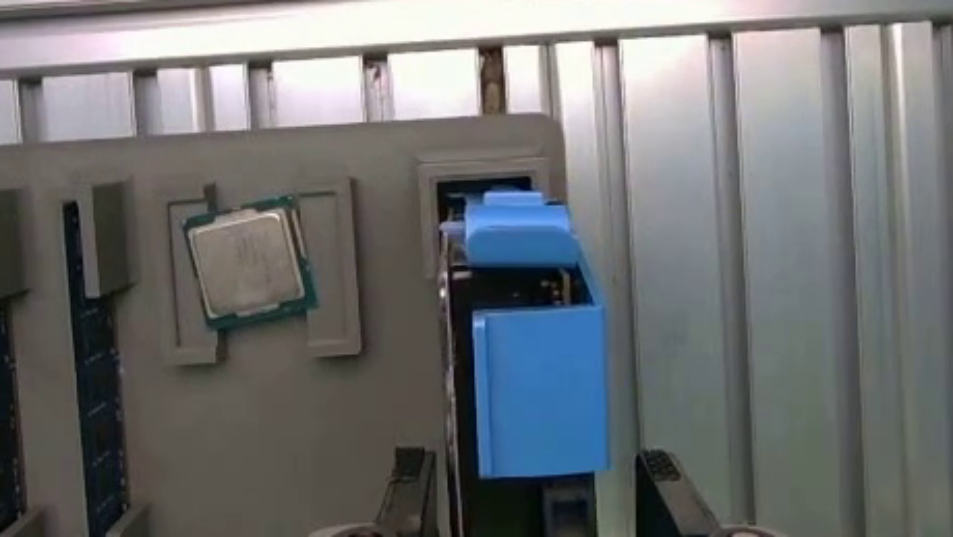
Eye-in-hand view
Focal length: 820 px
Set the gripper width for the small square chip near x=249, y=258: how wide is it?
35 millimetres

